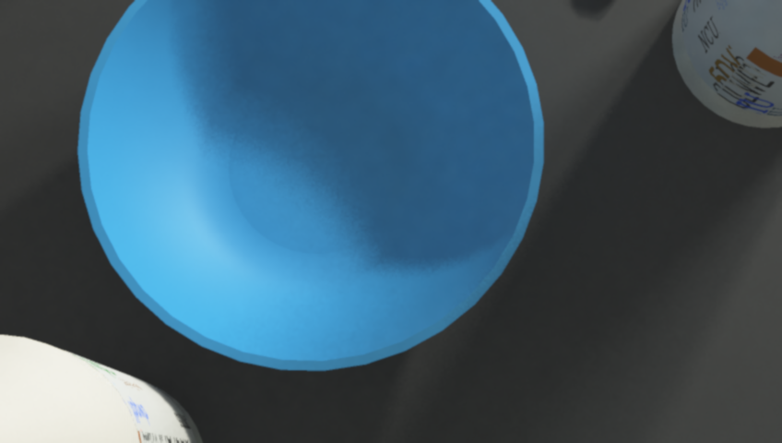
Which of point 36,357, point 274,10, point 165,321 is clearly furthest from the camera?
point 274,10

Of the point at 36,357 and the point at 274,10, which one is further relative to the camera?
the point at 274,10

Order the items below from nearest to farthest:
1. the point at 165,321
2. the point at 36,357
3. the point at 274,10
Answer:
the point at 36,357 → the point at 165,321 → the point at 274,10

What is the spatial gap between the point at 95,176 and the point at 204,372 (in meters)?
0.076

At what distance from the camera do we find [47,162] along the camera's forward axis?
427 millimetres

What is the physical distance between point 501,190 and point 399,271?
44 mm

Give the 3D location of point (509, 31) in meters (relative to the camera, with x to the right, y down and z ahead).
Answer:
(0.038, -0.061, 0.394)

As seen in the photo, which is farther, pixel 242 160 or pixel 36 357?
pixel 242 160

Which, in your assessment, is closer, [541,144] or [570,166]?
[541,144]

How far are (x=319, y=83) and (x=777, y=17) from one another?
157mm

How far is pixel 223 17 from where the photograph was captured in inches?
16.42

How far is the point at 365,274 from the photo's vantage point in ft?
1.355

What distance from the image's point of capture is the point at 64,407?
271 mm

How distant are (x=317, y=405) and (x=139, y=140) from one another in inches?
4.17

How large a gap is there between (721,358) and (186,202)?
0.188m

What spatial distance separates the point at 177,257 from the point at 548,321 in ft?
0.413

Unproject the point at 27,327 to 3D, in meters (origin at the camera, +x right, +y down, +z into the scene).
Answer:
(-0.123, 0.036, 0.415)

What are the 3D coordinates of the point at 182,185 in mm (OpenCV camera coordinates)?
(-71, -12, 416)

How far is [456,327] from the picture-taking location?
0.415 meters

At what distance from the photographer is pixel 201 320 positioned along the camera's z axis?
0.383 meters

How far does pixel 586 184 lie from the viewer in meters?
0.426

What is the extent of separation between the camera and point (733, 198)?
425 millimetres

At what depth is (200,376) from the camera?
0.412m
